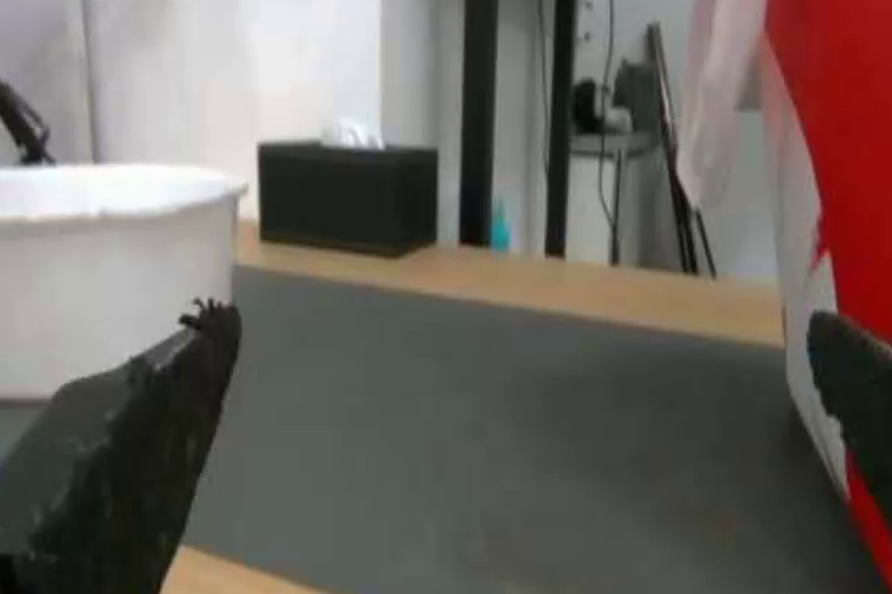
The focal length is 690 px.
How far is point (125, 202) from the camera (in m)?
0.586
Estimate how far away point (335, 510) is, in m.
0.343
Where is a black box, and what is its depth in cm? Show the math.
Position in the image: (344, 198)
Edges: (260, 193), (437, 203)
Apparent span = √((437 − 260)² + (203 − 193)²) = 177 px
Real span ≈ 22.7 cm
Depth = focal length × real span ÷ apparent span = 690 × 22.7 ÷ 177 = 88.5 cm
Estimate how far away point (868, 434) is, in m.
0.108
